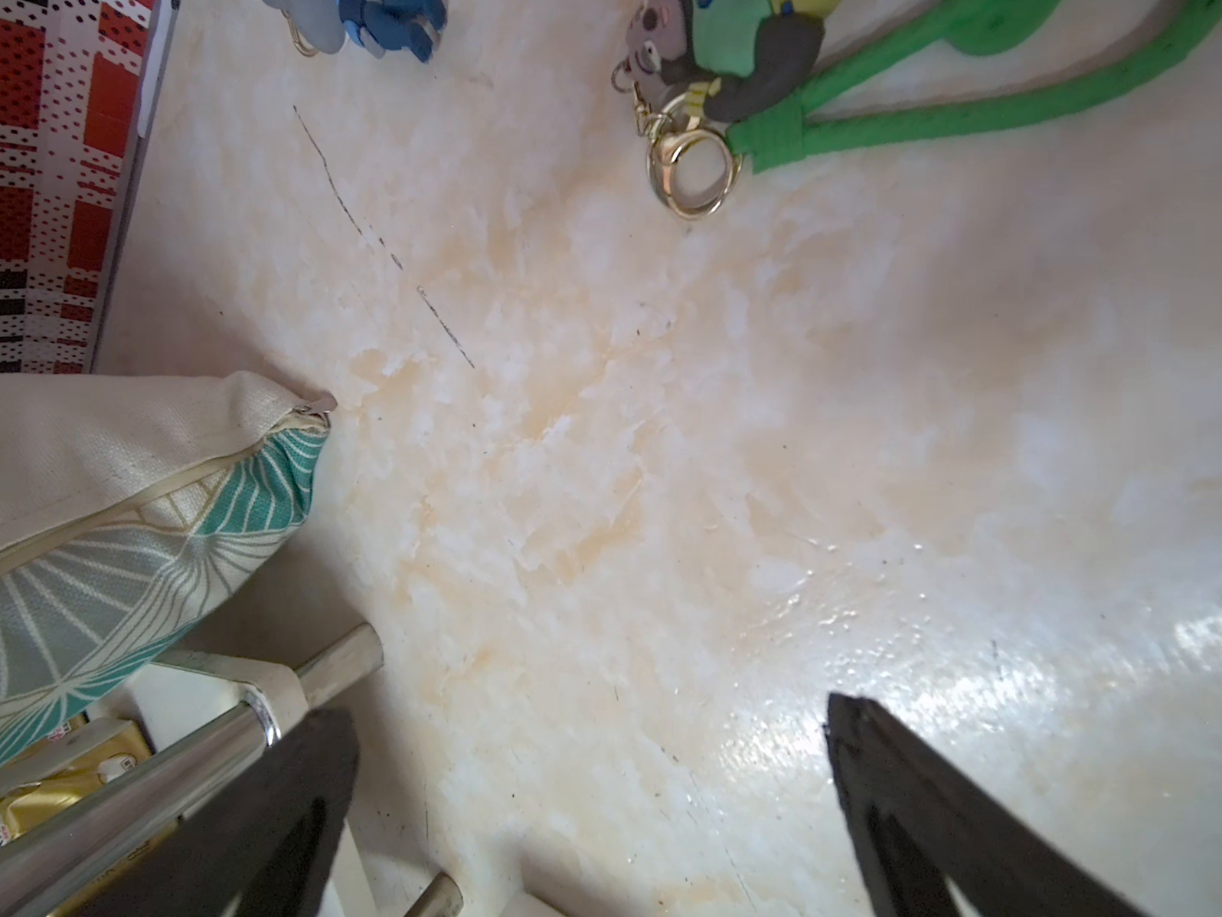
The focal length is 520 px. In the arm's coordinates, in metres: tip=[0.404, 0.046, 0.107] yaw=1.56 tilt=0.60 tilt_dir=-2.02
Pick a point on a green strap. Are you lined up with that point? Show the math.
Green strap: pixel (774, 135)
Spot straight below the gripper: (741, 555)
Error right in the image ~ 0.004 m
Error up in the image ~ 0.116 m
Image right, in the arm's axes = (cos(yaw), sin(yaw)) = (cos(1.56), sin(1.56)) = (0.011, 1.000)
Image up, in the arm's axes = (-sin(yaw), cos(yaw)) = (-1.000, 0.011)
Move = error right * image right + error up * image up = 0.004 * (0.011, 1.000) + 0.116 * (-1.000, 0.011) = (-0.116, 0.005) m
New position = tip + move = (0.404, 0.046) + (-0.116, 0.005) = (0.288, 0.051) m
Distance to move = sqrt((-0.116)**2 + 0.005**2) = 0.116 m
Lined up (within 0.02 m)? 0.116 >= 0.02, so no
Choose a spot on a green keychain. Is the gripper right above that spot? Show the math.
Green keychain: pixel (728, 87)
Spot straight below the gripper: (741, 555)
Error right in the image ~ -0.006 m
Error up in the image ~ 0.126 m
Image right, in the arm's axes = (cos(yaw), sin(yaw)) = (cos(1.56), sin(1.56)) = (0.011, 1.000)
Image up, in the arm's axes = (-sin(yaw), cos(yaw)) = (-1.000, 0.011)
Move = error right * image right + error up * image up = -0.006 * (0.011, 1.000) + 0.126 * (-1.000, 0.011) = (-0.126, -0.005) m
New position = tip + move = (0.404, 0.046) + (-0.126, -0.005) = (0.278, 0.041) m
Distance to move = sqrt((-0.126)**2 + (-0.005)**2) = 0.126 m
Lined up (within 0.02 m)? 0.126 >= 0.02, so no
